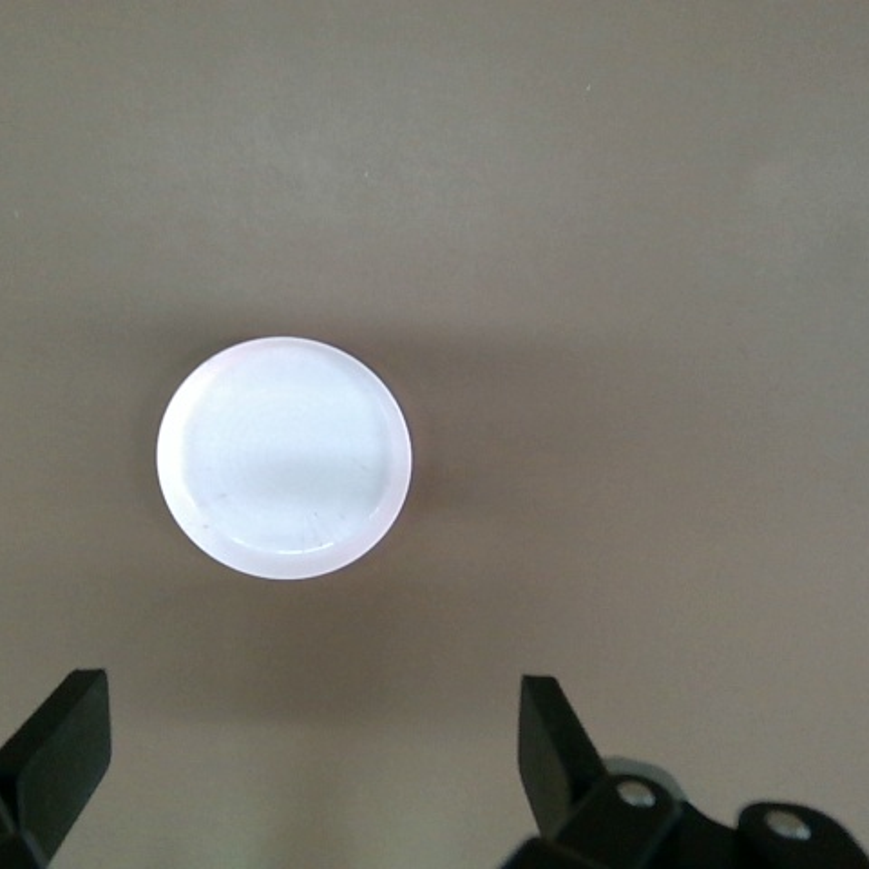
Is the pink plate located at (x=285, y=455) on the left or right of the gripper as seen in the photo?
left
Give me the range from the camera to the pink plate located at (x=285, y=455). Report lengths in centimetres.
52.6 centimetres
